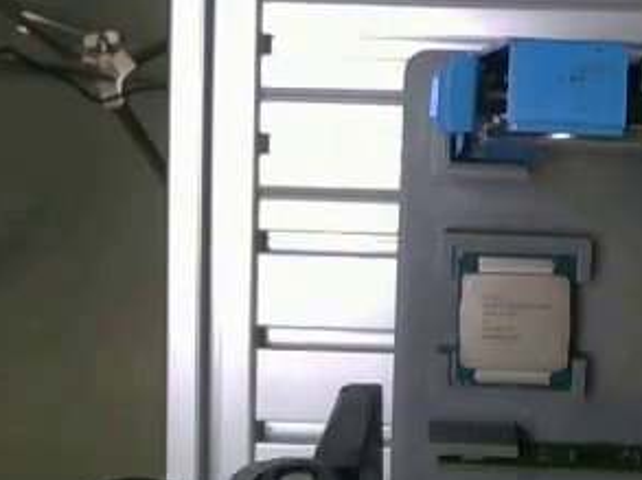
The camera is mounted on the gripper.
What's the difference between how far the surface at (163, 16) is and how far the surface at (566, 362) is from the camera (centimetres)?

Approximately 83.3cm.

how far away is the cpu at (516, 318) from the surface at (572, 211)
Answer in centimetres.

Approximately 4.8cm.

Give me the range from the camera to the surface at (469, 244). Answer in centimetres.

Approximately 33.2cm.

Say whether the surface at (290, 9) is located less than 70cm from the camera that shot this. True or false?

True.

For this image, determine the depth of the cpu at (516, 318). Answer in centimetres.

Approximately 32.8cm.

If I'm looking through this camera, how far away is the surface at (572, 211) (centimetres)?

Approximately 33.2cm.

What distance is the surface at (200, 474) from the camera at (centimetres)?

Approximately 38.1cm.

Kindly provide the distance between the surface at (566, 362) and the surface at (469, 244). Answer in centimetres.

Approximately 5.9cm.

